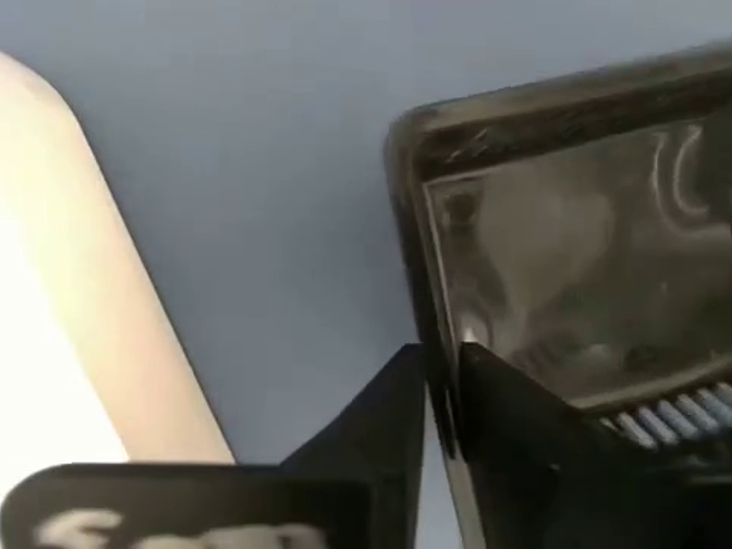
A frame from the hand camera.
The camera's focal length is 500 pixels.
Input: Length of the straight line joining the surface at (77, 148) and the surface at (484, 29)? Measure in cm. Roughly is fine.
Output: Roughly 10 centimetres.
Input: the depth at the surface at (102, 84)? Measure in cm. Roughly is fine.
Output: Roughly 12 centimetres.
Input: What is the distance between the camera and the surface at (484, 29)? Measure in cm. Roughly is fine.
Output: Roughly 12 centimetres.
